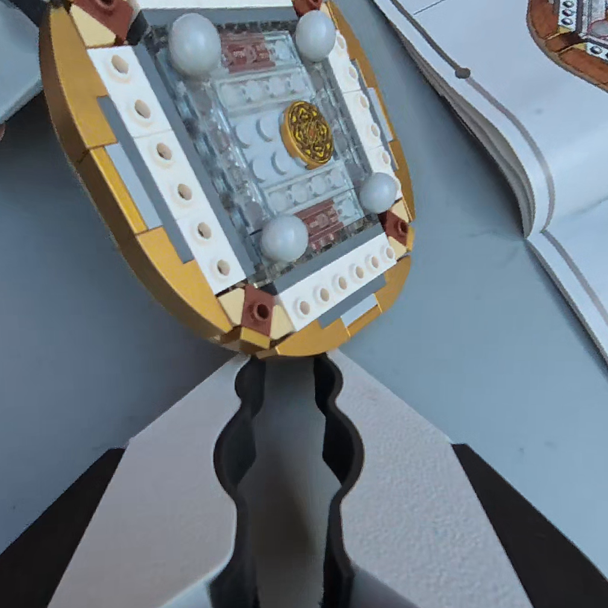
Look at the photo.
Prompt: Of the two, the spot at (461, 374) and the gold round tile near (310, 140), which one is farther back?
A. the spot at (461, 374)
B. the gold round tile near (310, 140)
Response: A. the spot at (461, 374)

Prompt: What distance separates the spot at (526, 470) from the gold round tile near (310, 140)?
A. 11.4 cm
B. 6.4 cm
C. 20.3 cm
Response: A. 11.4 cm

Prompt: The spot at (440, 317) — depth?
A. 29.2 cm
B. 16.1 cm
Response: B. 16.1 cm

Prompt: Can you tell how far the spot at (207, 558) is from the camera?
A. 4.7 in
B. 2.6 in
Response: B. 2.6 in

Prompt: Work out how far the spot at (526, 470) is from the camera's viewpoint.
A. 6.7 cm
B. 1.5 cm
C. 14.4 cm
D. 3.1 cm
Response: C. 14.4 cm

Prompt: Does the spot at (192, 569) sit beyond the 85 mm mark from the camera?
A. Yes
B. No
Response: B. No

